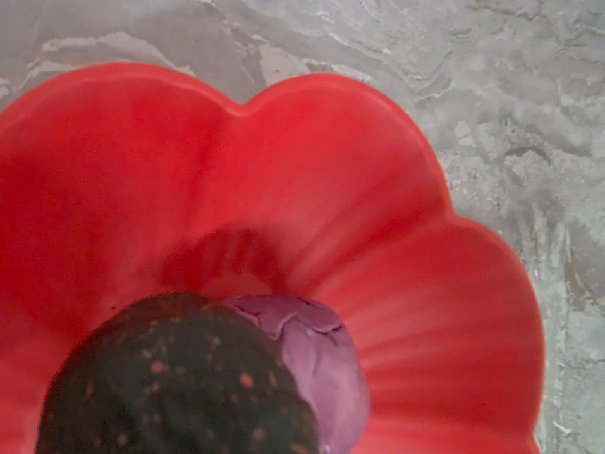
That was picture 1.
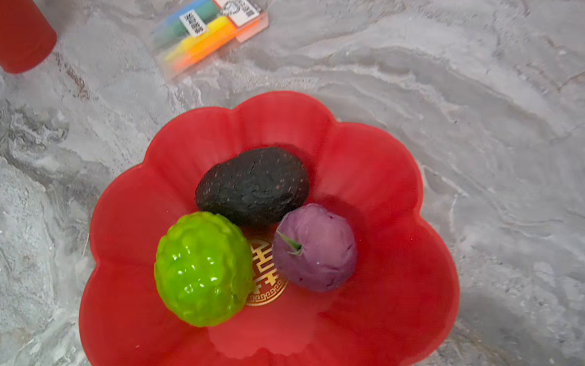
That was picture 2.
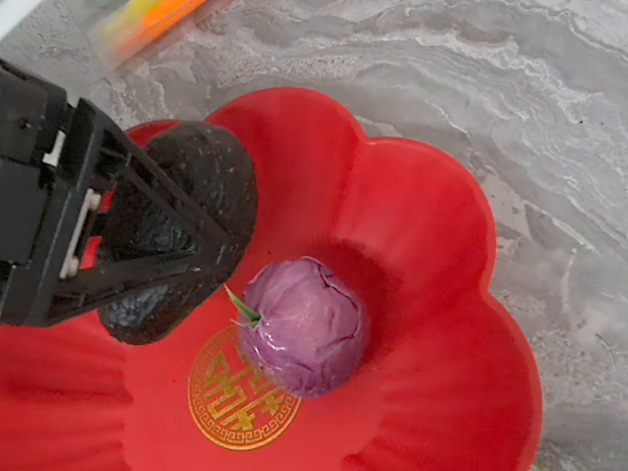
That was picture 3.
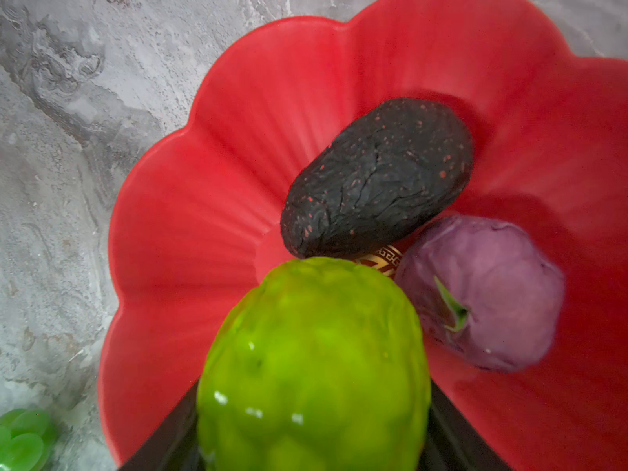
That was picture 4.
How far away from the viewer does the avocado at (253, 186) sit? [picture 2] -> 25.1 cm
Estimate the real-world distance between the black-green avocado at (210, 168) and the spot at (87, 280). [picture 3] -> 6.6 cm
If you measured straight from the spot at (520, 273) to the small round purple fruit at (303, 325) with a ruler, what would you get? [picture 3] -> 11.6 cm
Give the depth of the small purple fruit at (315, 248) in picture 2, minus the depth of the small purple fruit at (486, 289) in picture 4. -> 13.4 cm
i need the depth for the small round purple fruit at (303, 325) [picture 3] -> 24.4 cm
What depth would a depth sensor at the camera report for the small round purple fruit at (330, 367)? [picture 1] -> 13.9 cm
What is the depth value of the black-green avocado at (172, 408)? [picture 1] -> 6.4 cm
